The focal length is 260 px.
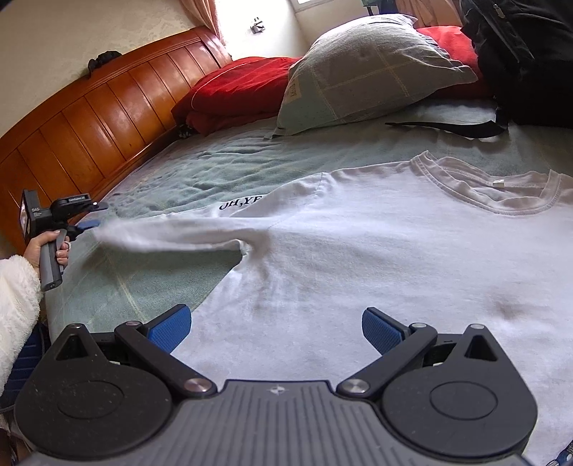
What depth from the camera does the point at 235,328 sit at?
8.34 inches

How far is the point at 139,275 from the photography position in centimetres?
33.7

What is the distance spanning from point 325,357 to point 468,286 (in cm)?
11.4

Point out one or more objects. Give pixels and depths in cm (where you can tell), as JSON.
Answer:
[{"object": "black backpack", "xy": [526, 54]}, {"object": "pale green bedspread", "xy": [201, 169], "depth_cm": 58.7}, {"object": "grey-green pillow", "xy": [369, 68], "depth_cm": 41.1}, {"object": "white T-shirt", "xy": [358, 251], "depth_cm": 22.3}, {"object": "loose strap", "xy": [448, 129], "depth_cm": 31.8}, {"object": "wooden headboard", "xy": [107, 104], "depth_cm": 88.2}]

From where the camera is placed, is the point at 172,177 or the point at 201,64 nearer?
the point at 172,177

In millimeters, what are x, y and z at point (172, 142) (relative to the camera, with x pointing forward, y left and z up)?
(1130, 501, 488)

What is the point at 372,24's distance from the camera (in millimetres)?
465

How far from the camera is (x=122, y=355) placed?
7.9cm

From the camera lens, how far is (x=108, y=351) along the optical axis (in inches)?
3.04

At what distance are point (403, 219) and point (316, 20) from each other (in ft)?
8.21

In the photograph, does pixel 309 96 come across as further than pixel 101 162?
No

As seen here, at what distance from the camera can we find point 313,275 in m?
0.22

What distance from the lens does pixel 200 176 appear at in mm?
549

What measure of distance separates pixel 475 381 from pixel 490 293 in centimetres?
13.6

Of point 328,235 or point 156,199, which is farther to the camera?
point 156,199

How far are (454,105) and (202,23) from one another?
1524 millimetres

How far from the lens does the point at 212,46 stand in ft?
3.96

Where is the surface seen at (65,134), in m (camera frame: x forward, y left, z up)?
(0.769, 0.880, 0.462)
